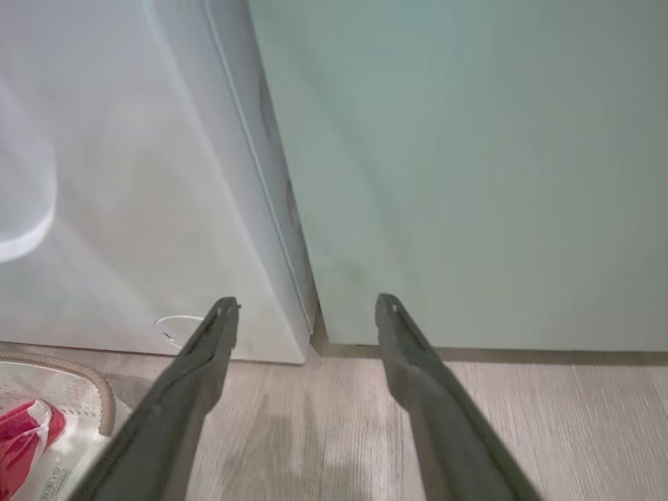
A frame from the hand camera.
Point (595,373) appears at a camera distance of 40.5cm.
The range from the camera to point (483,345) is 34.4cm.
Point (181,216) lies at roughly 21.8cm from the camera.
The range from the camera to the pale green cabinet at (520,174) is 18.2cm.
